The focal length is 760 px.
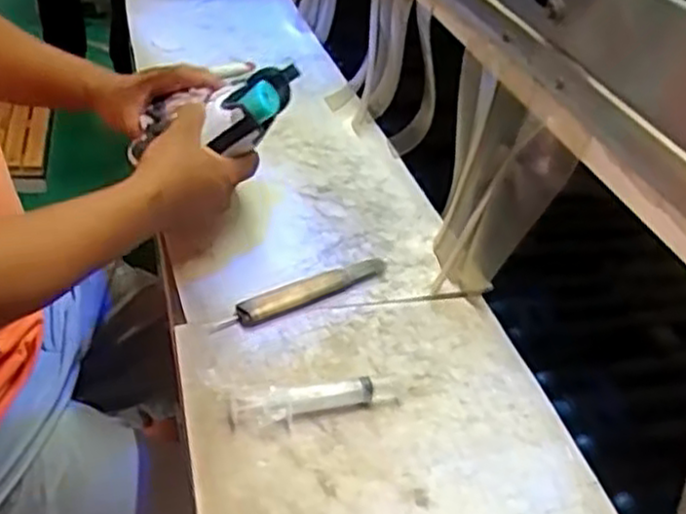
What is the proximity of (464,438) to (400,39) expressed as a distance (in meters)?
0.588

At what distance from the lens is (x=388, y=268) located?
2.515 ft

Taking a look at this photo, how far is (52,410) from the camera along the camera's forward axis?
0.728 metres

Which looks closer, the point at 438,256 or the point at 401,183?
the point at 438,256

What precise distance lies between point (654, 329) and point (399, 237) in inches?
11.48

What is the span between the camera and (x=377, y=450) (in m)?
0.577

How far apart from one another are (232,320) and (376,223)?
23.5cm

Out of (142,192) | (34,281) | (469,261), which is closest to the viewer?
(34,281)

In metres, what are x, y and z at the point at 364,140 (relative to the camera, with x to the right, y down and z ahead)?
(0.029, -0.154, 1.004)

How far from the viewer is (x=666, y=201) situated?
507mm

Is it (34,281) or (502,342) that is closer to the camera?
(34,281)

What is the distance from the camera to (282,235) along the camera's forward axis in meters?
0.795

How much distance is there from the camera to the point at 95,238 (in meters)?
0.582

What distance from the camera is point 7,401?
71.0 centimetres

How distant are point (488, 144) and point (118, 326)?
48.0 centimetres

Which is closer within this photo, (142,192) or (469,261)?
(142,192)

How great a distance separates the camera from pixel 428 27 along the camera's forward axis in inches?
36.28

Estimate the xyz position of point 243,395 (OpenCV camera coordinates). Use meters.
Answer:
(-0.077, 0.107, 0.585)

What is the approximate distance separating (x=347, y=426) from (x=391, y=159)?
0.432 metres

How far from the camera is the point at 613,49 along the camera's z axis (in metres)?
0.797

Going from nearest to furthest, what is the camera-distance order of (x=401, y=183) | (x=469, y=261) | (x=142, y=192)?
(x=142, y=192) < (x=469, y=261) < (x=401, y=183)

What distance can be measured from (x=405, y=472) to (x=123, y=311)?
48.0 cm

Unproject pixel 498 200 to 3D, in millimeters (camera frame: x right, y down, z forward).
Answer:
(142, -52, 693)
